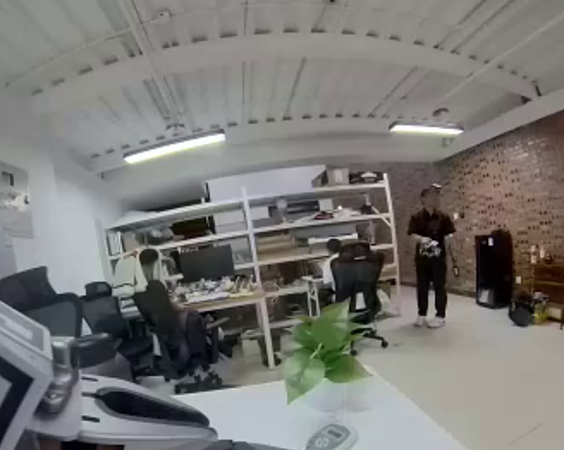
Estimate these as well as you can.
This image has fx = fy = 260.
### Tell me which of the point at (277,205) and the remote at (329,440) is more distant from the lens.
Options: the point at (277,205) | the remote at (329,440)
the point at (277,205)

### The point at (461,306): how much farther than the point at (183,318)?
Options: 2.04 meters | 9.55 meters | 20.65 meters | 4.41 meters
2.04 meters

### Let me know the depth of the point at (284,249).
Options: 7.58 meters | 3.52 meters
3.52 meters

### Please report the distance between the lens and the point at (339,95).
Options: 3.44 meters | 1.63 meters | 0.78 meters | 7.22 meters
3.44 meters

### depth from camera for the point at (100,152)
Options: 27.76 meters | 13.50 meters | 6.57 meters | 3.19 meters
3.19 meters

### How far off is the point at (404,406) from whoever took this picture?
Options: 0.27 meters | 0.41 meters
0.41 meters

